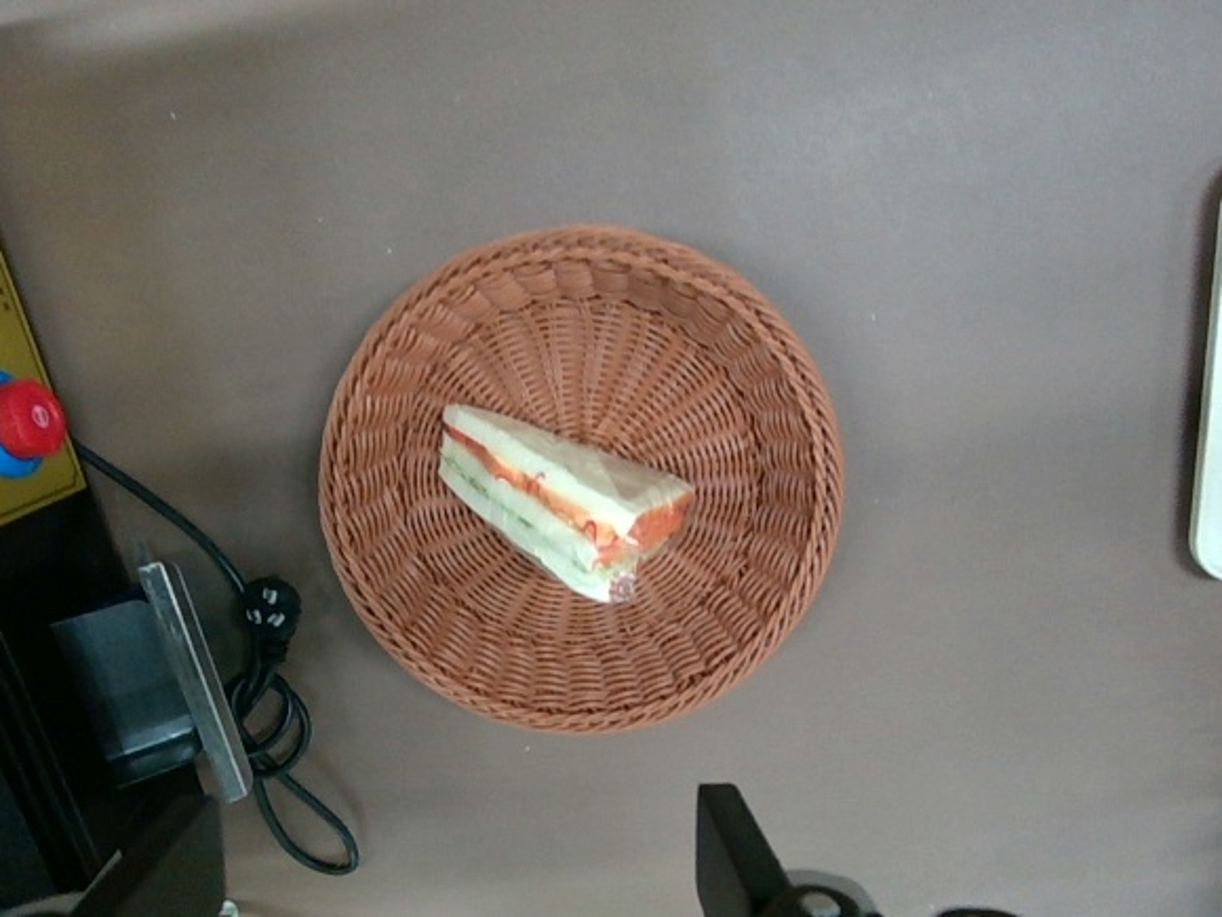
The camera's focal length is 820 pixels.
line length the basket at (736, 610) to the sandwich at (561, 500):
156 millimetres
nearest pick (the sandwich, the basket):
the sandwich
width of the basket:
291 millimetres
